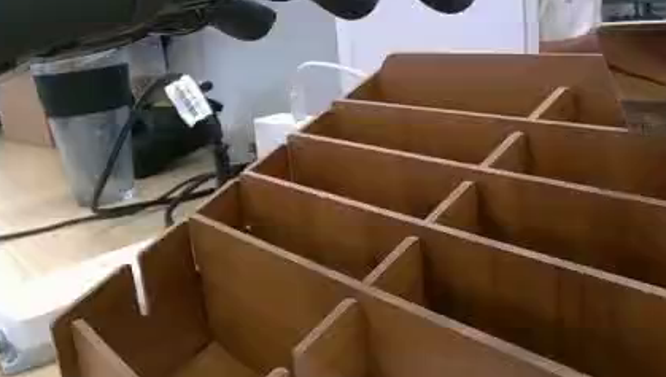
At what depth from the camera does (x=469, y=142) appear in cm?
22.3

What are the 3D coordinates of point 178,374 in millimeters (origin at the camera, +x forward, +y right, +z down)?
(247, -54, 66)

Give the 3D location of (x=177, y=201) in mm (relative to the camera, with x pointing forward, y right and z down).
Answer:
(592, -132, 11)

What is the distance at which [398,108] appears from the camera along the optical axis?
247mm

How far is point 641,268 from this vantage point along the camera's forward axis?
0.162 meters

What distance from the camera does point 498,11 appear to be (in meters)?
0.571

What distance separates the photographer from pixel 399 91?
0.890 feet

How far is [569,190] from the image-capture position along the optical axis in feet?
0.565

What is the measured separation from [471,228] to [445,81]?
0.251 feet

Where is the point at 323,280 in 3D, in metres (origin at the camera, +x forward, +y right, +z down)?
(0.188, -0.002, 0.025)

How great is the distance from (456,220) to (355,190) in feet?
0.176

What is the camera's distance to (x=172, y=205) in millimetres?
581

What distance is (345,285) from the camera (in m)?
0.179

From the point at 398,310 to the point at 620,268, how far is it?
55mm

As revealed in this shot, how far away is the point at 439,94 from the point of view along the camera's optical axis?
257 millimetres
